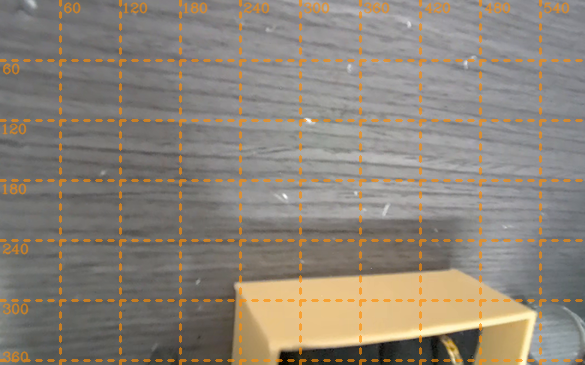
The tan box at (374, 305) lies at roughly 10.0 cm from the camera.
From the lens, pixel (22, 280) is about 7.3 cm away.
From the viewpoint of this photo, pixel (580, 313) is 17.3 cm away.
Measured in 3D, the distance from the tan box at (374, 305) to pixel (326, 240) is 1.9 cm.
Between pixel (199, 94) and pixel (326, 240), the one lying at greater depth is pixel (326, 240).
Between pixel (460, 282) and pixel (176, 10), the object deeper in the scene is pixel (460, 282).
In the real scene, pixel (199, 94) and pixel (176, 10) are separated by 1.8 cm, point to point.
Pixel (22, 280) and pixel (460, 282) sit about 11.5 cm from each other.
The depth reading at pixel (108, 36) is 7.1 cm.
